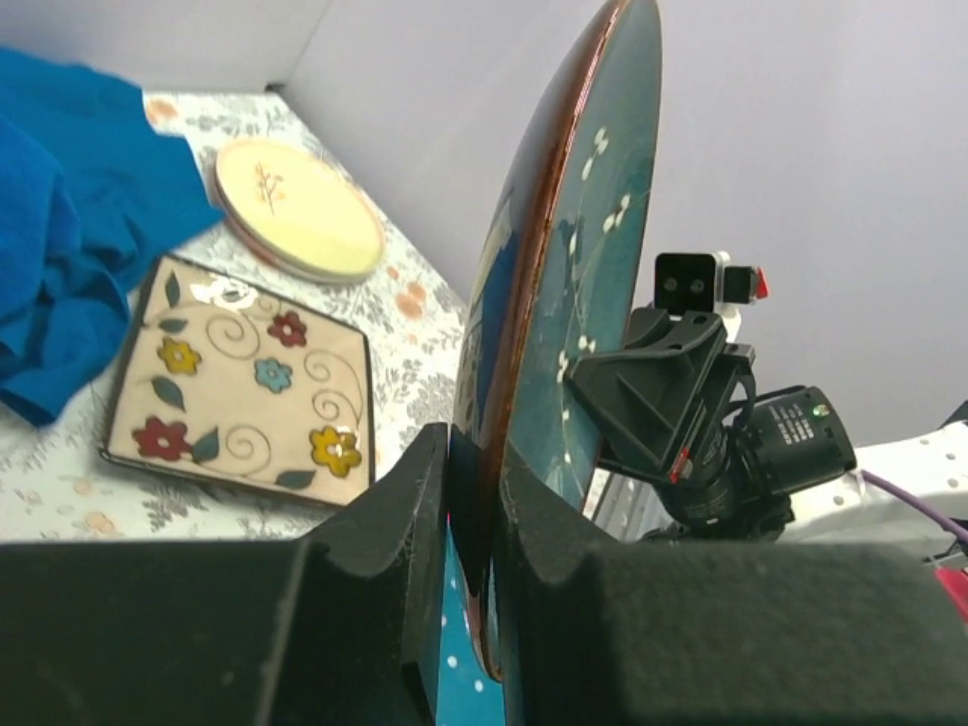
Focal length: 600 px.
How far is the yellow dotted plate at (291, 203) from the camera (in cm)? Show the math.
Actual size ≈ 20.3 cm
Edges: (216, 160), (377, 262)
Size in pixels = √((377 - 216)² + (262 - 160)²) = 191 px
Depth = focal length · actual size / size in pixels = 600 · 20.3 / 191 = 63.8 cm
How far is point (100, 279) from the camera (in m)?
0.427
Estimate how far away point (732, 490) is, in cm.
38.5
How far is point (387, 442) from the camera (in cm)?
58.1
